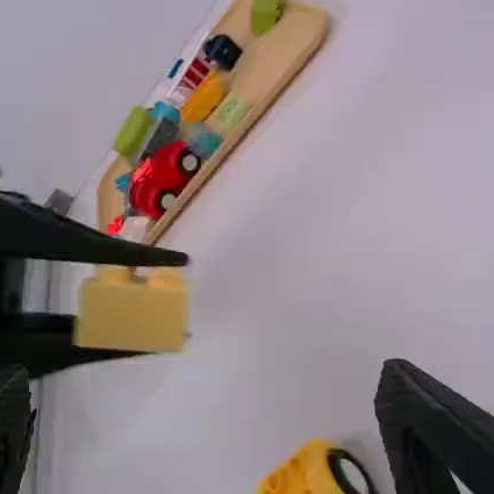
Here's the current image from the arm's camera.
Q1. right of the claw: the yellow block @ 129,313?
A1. Nope

